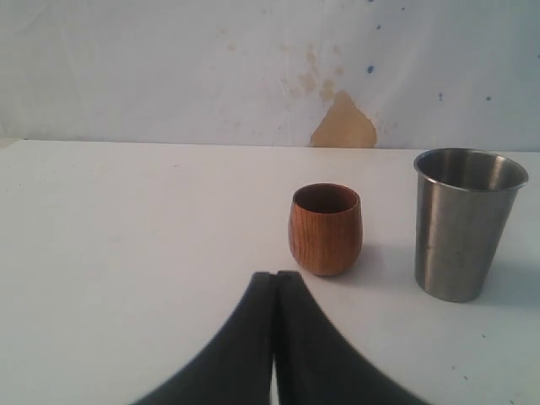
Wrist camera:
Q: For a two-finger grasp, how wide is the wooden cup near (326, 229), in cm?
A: approximately 7.3 cm
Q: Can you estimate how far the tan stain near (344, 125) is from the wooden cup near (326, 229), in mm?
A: approximately 327 mm
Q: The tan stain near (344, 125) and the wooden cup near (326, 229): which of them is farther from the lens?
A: the tan stain
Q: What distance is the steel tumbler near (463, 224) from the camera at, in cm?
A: approximately 34.5 cm
